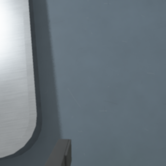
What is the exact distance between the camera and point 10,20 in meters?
0.317

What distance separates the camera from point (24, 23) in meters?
0.289

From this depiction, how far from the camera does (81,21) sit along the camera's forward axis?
31.1 centimetres

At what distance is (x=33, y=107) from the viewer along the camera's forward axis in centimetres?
24.9

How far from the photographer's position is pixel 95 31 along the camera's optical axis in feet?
0.995

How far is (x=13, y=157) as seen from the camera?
255 millimetres

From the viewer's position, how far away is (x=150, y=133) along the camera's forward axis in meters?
0.251

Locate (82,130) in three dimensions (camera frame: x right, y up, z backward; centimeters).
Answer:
(-0.1, -5.4, -25.9)

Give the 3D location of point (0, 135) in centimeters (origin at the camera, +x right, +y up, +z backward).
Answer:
(-9.2, -5.9, -26.2)

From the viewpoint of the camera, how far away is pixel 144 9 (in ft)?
1.016

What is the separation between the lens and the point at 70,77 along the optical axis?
11.15 inches

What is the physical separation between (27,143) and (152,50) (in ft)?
0.607

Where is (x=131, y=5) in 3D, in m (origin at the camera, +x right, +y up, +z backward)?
(0.068, 0.107, -0.313)

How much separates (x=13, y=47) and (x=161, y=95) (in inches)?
7.69
